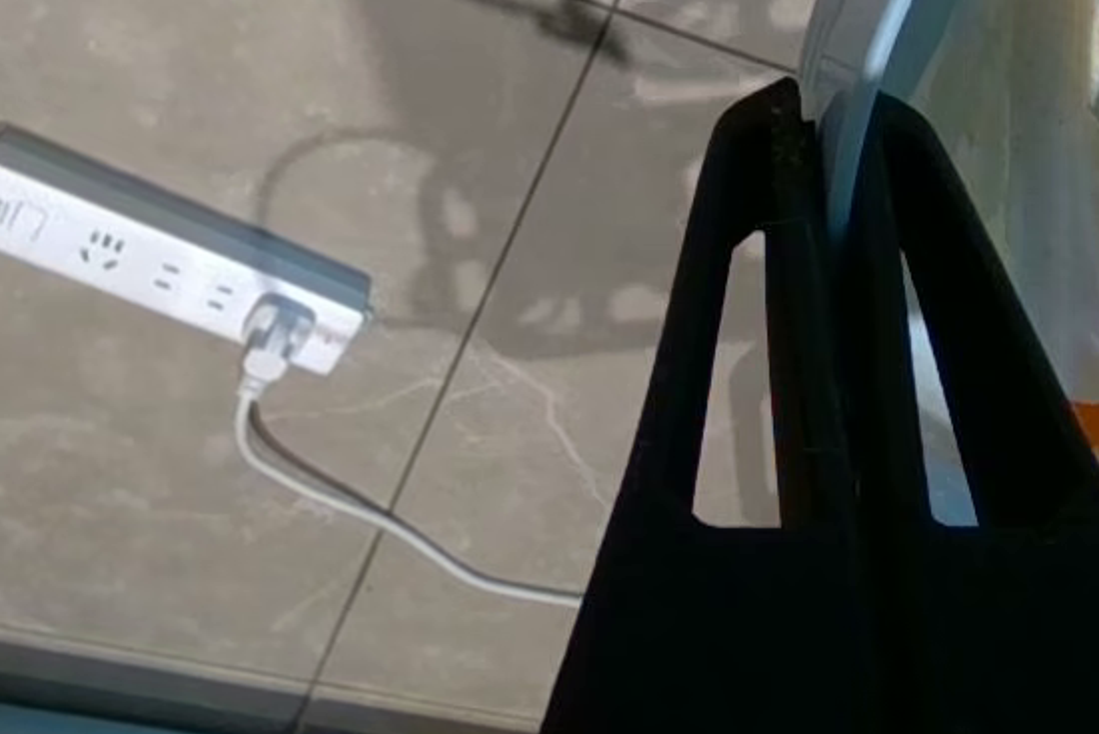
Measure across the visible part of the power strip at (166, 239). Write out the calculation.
Actual span ≈ 6.4 cm
Opposite edges: (141, 307), (183, 198)
Span in the image = √((183 - 141)² + (307 - 198)²) = 117 px
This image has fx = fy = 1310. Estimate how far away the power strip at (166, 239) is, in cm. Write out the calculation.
Distance = focal length × actual span / span in the image = 1310 × 6.4 / 117 = 71.7 cm
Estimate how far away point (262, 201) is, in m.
0.71
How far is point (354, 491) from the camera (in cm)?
85.6
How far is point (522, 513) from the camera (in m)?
0.88
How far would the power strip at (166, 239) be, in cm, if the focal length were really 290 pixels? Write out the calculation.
Distance = focal length × actual span / span in the image = 290 × 6.4 / 117 = 15.9 cm
